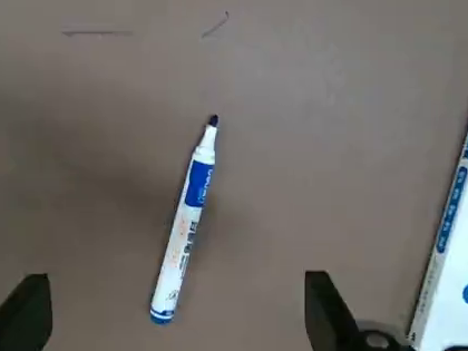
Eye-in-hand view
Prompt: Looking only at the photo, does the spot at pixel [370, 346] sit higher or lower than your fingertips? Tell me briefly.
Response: In the photo, the spot at pixel [370, 346] appears lower than the fingertips.

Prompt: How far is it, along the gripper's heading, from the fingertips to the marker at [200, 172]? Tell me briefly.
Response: To be level with the marker at [200, 172], the gripper must still advance 11.3 cm.

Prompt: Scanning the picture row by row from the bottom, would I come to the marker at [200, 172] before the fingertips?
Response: No.

